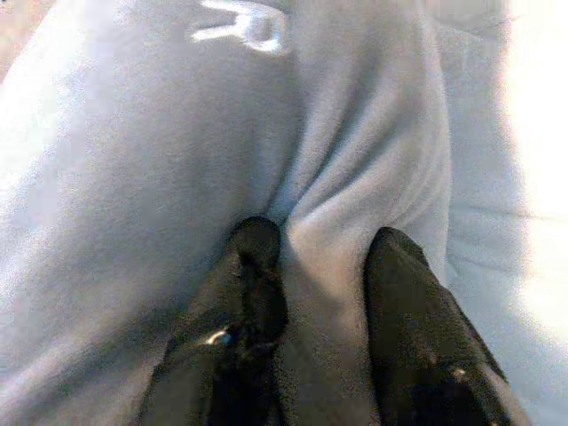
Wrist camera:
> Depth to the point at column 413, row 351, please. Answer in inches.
roughly 2.5 inches
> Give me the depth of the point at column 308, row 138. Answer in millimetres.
roughly 90 millimetres
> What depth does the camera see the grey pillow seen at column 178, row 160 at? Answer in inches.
roughly 3.1 inches
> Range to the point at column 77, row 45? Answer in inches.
roughly 3.3 inches
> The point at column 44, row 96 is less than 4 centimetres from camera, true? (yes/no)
no
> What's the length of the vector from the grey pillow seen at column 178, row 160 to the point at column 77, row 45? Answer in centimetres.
roughly 3.7 centimetres
